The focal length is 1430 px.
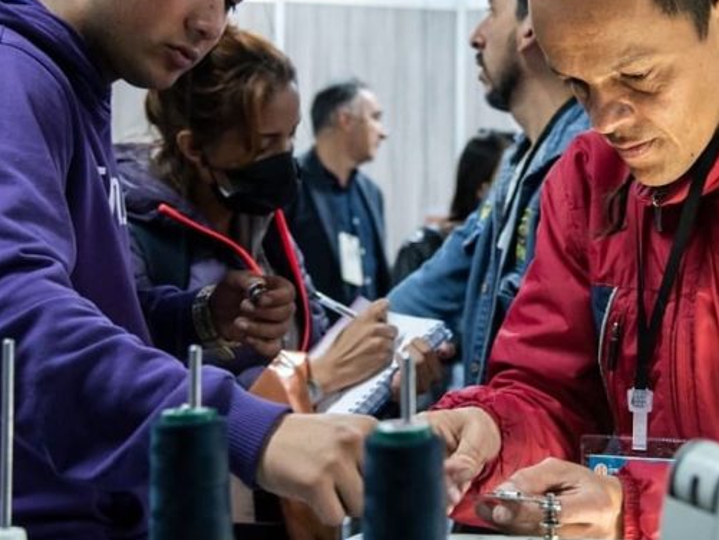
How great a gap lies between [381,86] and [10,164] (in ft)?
16.8

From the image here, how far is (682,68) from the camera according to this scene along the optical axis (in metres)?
1.46

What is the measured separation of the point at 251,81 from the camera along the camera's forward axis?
8.06 ft

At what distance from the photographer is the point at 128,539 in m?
1.45

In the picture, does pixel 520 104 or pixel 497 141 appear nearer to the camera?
pixel 520 104

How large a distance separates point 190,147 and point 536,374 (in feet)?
3.24

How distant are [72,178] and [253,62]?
3.71ft

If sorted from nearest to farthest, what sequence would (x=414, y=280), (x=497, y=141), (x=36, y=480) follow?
(x=36, y=480) → (x=414, y=280) → (x=497, y=141)

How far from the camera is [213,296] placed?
77.5 inches

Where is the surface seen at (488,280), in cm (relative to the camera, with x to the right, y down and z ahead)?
(24, 2, 268)

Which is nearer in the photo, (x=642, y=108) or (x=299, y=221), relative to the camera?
(x=642, y=108)

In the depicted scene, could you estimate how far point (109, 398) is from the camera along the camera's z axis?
1.07 m

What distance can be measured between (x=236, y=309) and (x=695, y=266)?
2.33ft

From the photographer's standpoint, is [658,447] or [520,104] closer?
[658,447]

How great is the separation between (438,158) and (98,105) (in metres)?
4.79

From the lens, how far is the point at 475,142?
169 inches

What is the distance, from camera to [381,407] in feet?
7.69

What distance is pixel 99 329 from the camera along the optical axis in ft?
3.58

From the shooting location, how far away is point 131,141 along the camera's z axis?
8.57 ft

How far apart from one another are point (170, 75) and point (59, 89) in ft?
0.71

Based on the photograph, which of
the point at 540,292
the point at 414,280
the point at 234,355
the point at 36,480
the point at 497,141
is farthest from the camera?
the point at 497,141

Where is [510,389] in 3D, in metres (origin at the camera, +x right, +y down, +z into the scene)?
(0.18, 0.14, 1.67)

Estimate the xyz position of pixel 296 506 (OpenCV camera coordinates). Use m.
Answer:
(-0.09, 0.34, 2.10)
